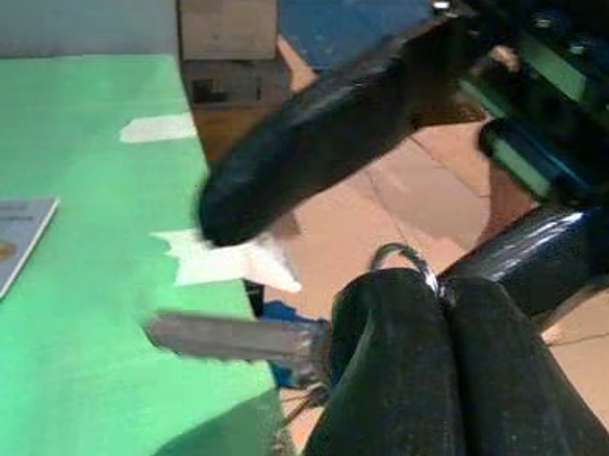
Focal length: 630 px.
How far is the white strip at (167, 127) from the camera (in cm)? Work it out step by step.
Physical size ≈ 5.4 cm
Edges: (120, 133), (194, 124)
Size in pixels = sqrt((194 - 120)^2 + (133 - 124)^2) = 75 px
Depth = focal length * physical size / size in pixels = 630 * 5.4 / 75 = 45.4 cm
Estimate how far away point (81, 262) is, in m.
0.32
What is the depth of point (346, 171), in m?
0.15
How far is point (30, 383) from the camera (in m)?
0.26
